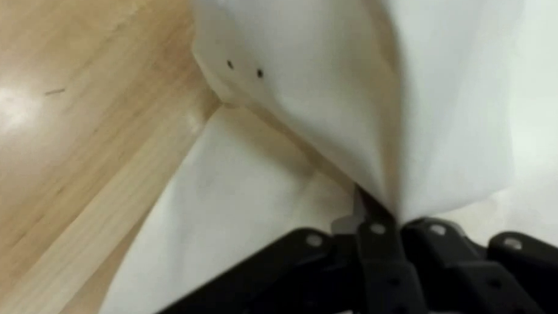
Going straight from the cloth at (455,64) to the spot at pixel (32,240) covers 23 centimeters.
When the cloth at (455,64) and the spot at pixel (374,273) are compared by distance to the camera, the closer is the spot at pixel (374,273).
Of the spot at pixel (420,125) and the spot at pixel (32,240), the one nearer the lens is the spot at pixel (420,125).
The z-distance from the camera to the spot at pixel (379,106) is 14 centimeters.
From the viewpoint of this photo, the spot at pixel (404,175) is 14 centimeters away.
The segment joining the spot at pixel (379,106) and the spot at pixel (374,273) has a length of 6 centimeters.
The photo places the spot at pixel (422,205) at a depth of 14 centimeters.
